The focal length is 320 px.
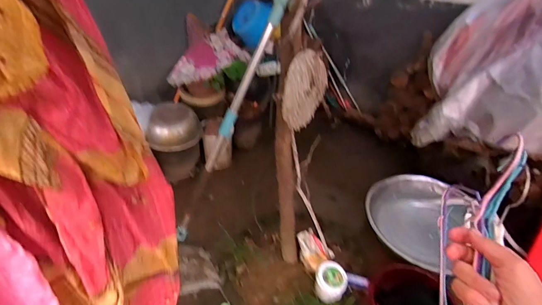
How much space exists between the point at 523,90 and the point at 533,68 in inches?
3.72

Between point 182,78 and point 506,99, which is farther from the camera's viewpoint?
point 182,78

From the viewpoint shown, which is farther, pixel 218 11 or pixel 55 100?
pixel 218 11

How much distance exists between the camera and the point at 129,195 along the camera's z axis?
519 millimetres

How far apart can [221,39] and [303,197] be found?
1297mm

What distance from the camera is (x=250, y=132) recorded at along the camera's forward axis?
2.150 metres

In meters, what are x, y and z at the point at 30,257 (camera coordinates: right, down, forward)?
(-0.344, 0.151, 0.457)

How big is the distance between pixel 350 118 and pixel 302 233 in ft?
3.677

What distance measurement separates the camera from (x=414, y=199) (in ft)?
5.461

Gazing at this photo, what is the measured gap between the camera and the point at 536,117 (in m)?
1.236

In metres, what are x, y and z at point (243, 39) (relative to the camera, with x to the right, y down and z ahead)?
(-0.189, -0.762, 2.162)

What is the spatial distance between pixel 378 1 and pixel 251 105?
1006 millimetres

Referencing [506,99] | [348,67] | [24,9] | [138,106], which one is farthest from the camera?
[348,67]

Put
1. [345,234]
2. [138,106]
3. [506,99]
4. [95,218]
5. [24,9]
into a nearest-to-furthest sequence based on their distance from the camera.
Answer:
[24,9] → [95,218] → [506,99] → [345,234] → [138,106]

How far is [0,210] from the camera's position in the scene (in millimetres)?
426

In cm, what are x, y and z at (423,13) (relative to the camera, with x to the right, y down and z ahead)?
(85.1, -77.3, 178.6)

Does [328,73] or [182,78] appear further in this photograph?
[328,73]

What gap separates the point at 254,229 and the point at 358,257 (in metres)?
0.551

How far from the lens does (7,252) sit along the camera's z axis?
0.433m

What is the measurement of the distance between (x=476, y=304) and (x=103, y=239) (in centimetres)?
50.5

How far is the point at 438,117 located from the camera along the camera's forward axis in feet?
5.271

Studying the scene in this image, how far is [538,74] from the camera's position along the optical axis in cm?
131.0

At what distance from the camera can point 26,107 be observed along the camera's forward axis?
13.82 inches
